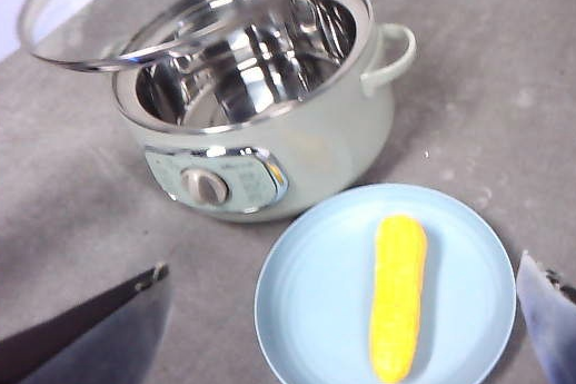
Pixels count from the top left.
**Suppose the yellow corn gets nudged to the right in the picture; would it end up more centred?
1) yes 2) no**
2

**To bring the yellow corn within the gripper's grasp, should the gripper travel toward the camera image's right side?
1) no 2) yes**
2

